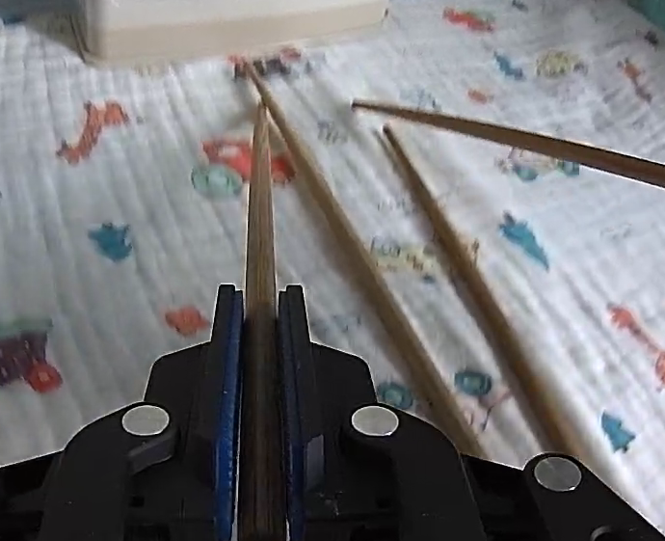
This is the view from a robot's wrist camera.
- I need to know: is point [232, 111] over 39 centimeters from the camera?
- no
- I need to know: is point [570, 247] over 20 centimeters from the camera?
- yes
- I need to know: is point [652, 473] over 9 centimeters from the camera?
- yes
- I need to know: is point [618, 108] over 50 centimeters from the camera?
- no
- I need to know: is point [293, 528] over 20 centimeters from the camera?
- no
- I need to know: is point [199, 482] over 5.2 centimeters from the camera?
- yes
